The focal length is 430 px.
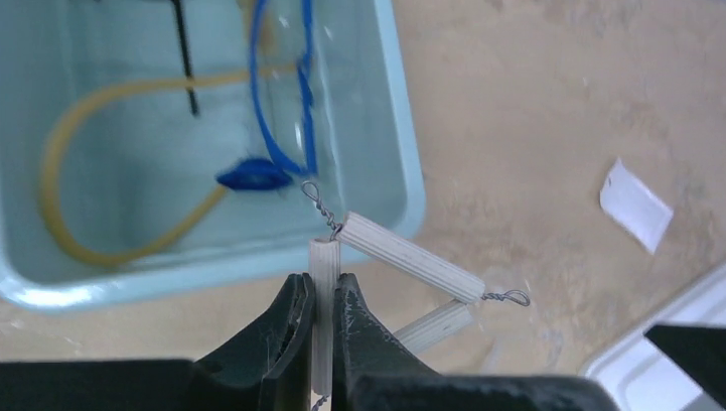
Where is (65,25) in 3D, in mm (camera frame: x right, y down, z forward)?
(-217, -131, 308)

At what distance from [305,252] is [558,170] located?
0.339 meters

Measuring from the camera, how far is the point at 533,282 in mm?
433

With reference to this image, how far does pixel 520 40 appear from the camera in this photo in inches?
18.36

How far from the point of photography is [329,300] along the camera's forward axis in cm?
12.1

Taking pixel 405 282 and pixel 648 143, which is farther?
pixel 648 143

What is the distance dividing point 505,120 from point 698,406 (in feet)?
1.188

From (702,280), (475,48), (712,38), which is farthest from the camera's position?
(712,38)

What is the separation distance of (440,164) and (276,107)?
0.162 meters

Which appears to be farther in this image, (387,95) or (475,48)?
(475,48)

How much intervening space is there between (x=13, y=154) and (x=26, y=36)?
0.293 feet

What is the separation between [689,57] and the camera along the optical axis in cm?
54.5

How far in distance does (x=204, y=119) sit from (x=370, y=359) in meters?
0.318

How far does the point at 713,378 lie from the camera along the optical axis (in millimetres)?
258

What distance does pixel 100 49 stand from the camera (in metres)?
0.332

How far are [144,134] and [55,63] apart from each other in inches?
2.87

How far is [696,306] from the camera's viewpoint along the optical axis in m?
0.481

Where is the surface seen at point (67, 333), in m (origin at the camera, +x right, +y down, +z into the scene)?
(-0.215, 0.093, 0.304)

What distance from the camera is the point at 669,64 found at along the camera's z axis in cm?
53.3

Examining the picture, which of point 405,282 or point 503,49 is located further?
point 503,49

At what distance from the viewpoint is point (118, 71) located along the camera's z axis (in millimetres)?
335

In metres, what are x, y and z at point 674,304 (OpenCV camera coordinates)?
(0.339, 0.108, 0.476)

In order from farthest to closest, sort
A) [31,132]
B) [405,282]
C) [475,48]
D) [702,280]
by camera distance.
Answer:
1. [702,280]
2. [475,48]
3. [405,282]
4. [31,132]
